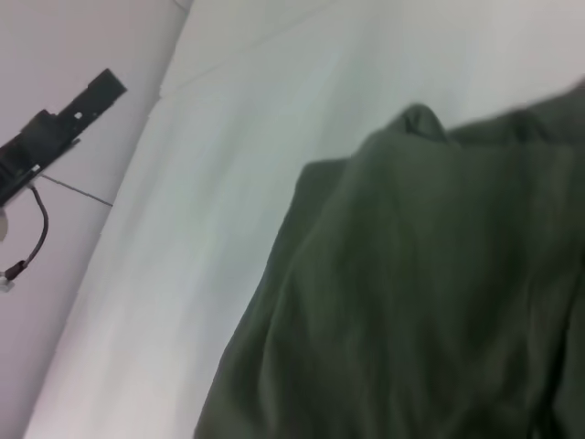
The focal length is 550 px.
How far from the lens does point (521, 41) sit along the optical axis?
14.28 inches

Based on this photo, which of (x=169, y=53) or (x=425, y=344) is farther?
(x=169, y=53)

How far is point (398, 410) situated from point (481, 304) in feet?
0.230

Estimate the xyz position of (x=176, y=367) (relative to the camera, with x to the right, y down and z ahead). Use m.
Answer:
(-0.118, 0.141, 0.543)

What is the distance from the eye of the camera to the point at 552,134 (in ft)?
0.983

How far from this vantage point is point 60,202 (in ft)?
2.996

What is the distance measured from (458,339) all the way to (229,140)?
441 mm

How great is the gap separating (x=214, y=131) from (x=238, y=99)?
0.052m

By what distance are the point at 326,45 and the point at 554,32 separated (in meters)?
0.263

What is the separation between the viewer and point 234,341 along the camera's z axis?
0.382 meters

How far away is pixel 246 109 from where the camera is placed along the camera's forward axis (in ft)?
2.160

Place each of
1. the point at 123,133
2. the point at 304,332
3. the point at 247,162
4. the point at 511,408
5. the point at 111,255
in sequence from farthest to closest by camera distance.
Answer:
1. the point at 123,133
2. the point at 111,255
3. the point at 247,162
4. the point at 304,332
5. the point at 511,408

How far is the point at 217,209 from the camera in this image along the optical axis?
61.3 centimetres

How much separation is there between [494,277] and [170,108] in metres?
0.725

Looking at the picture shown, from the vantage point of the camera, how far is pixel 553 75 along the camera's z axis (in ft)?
1.087

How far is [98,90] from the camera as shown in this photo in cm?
41.2

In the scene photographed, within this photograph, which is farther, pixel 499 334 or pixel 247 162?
pixel 247 162

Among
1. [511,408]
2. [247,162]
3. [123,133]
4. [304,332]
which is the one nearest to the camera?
[511,408]

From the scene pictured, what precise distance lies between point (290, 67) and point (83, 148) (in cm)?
47.8

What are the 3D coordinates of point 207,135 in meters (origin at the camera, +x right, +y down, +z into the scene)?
(-0.118, -0.114, 0.723)

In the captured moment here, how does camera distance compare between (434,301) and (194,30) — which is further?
(194,30)

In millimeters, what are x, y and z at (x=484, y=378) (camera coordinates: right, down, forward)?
(91, 75, 271)

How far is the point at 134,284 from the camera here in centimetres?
71.6
